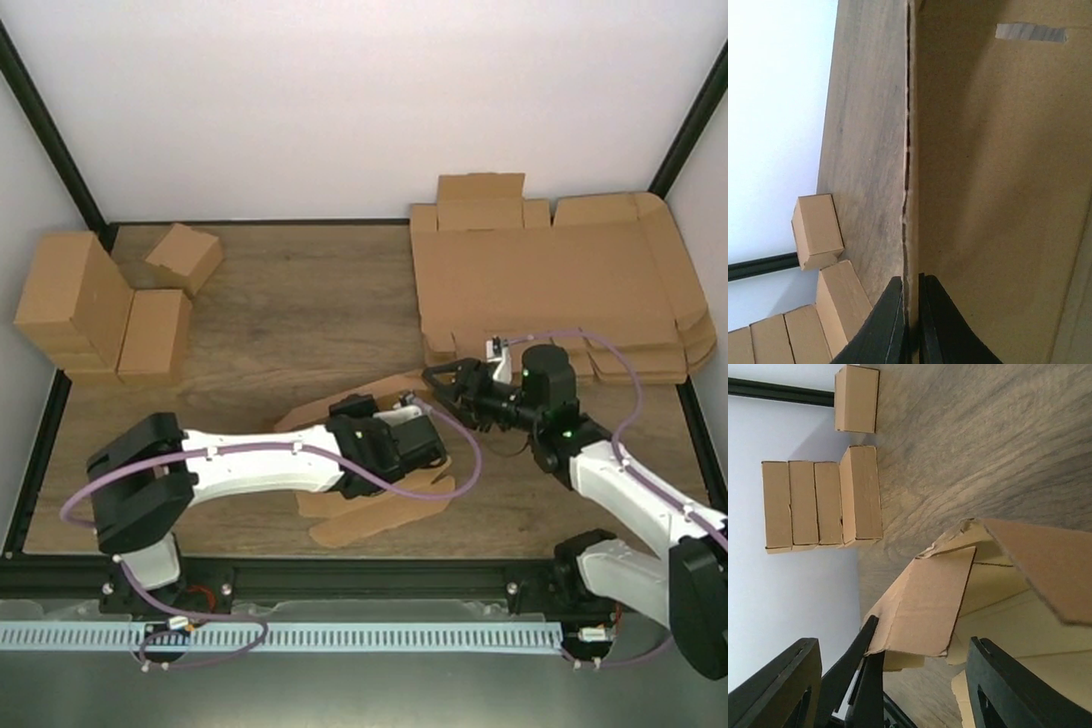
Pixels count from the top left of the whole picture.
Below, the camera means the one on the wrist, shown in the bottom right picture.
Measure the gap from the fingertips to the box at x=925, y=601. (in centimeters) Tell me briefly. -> The straight-line distance between the gripper tips and the box at x=925, y=601 is 3.3 centimetres.
